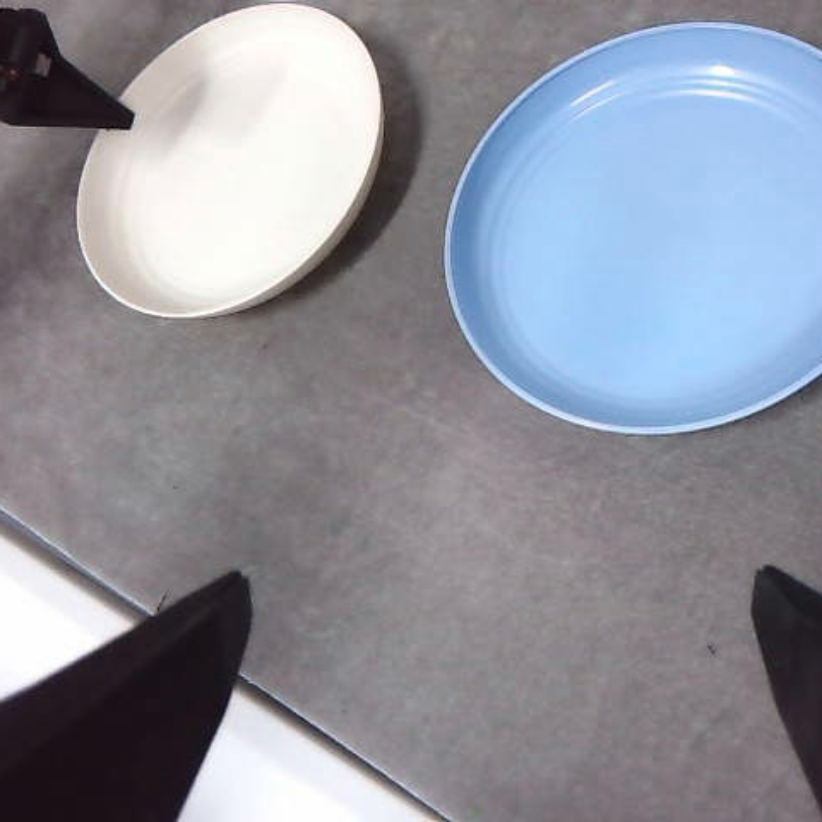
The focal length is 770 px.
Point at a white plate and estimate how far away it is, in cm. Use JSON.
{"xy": [238, 178], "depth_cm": 45.8}
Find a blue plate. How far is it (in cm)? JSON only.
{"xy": [677, 230], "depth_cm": 36.0}
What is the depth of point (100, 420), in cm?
43.9
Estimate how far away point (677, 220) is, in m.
0.362
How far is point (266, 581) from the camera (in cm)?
37.4
